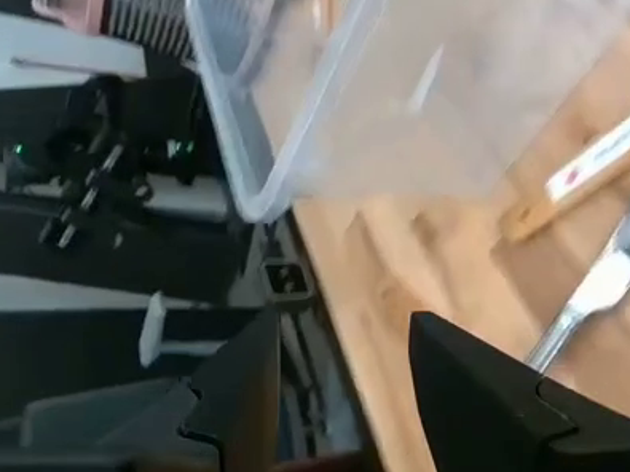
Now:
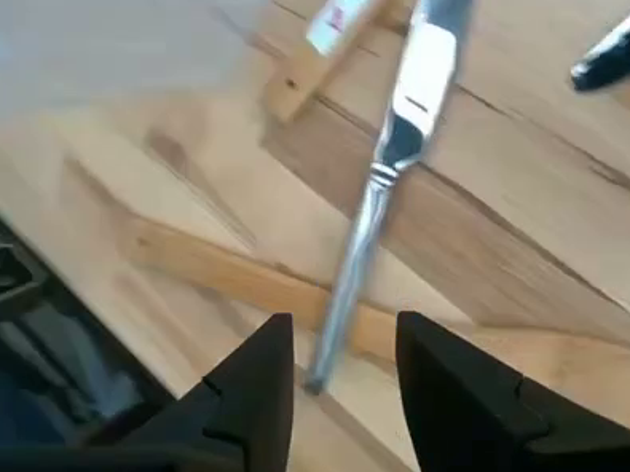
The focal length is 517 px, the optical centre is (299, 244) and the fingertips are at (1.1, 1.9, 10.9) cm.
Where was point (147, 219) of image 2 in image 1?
[395, 278]
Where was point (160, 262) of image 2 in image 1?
[393, 314]
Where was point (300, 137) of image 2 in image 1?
[520, 257]
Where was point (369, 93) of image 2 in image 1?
[584, 241]
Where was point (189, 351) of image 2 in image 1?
[393, 405]
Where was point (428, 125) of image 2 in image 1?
[628, 281]
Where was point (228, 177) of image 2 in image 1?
[461, 269]
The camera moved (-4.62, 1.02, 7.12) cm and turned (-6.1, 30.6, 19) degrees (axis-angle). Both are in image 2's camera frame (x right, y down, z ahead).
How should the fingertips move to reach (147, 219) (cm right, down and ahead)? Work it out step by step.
Match in image 1: (395, 278)
Lens distortion: small
Without the rotation = (395, 278) rotated by (6.1, -30.6, -19) degrees = (112, 236)
Parallax in x = 112 - 147 = -35 px
Pixels from centre = 112 - 299 = -187 px
Depth = (focal length * move right - pixels from centre * move ahead) / parallax = (517 * (-4.62) - (-187) * 7.12) / (-35) = (-2388.54 - (-1331.44)) / (-35) = -1057.1 / (-35) = 30.2 cm
Right of the camera = (x - centre x) * depth / focal length = (147 - 299) * 30.2 / 517 = -8.9 cm
Down from the camera = (y - centre y) * depth / focal length = (219 - 244) * 30.2 / 517 = -1.5 cm
From the fingertips = (right, down, depth) - fingertips = (-8.9, -1.5, 30.2) - (1.1, 1.9, 10.9) = (-10.0, -3.4, 19.3) cm
Between the fingers? no
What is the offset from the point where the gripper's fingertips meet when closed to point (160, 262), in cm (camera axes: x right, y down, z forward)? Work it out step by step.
Match in image 1: (393, 314)
Lens distortion: small
Without the rotation = (393, 314) rotated by (6.1, -30.6, -19) degrees = (123, 272)
Parallax in x = 123 - 160 = -37 px
Pixels from centre = 123 - 299 = -176 px
Depth = (focal length * move right - pixels from centre * move ahead) / parallax = (517 * (-4.62) - (-176) * 7.12) / (-37) = (-2388.54 - (-1253.12)) / (-37) = -1135.42 / (-37) = 30.7 cm
Right of the camera = (x - centre x) * depth / focal length = (160 - 299) * 30.7 / 517 = -8.3 cm
Down from the camera = (y - centre y) * depth / focal length = (262 - 244) * 30.7 / 517 = 1.1 cm
From the fingertips = (right, down, depth) - fingertips = (-8.3, 1.1, 30.7) - (1.1, 1.9, 10.9) = (-9.4, -0.8, 19.8) cm
Between the fingers? no
